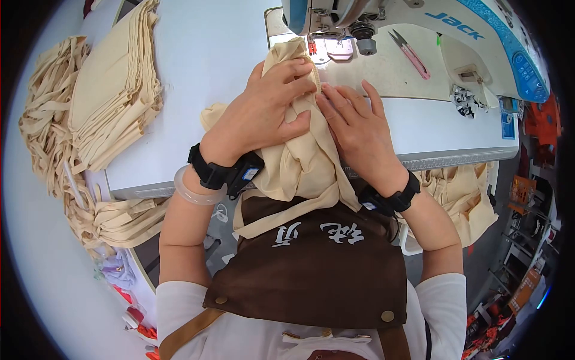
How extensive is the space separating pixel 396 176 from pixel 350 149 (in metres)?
0.078

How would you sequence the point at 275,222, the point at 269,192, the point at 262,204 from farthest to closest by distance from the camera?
the point at 262,204 > the point at 275,222 > the point at 269,192

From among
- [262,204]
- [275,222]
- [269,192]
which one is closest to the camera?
[269,192]

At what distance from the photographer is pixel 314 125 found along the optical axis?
0.231m

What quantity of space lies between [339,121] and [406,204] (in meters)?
0.151

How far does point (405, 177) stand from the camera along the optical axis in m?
0.218

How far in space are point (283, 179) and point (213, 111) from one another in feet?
0.439

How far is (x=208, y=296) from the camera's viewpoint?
0.168 metres

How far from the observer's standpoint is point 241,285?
182 mm

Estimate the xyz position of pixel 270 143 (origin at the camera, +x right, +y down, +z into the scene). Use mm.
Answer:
(-18, -40, 214)

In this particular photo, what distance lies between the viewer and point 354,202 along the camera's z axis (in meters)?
0.289

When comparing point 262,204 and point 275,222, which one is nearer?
point 275,222

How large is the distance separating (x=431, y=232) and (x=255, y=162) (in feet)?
0.970

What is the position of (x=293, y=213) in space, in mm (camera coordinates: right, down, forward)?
(10, 55, 280)

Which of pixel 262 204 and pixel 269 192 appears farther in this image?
pixel 262 204

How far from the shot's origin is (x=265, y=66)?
0.702 feet

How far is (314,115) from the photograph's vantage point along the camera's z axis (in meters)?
0.232

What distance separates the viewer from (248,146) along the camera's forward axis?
207mm

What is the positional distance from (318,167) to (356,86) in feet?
0.459

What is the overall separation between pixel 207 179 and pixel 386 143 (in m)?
0.228

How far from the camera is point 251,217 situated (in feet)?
1.459

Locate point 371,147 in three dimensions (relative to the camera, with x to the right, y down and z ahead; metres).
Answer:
(0.103, -0.036, 0.205)
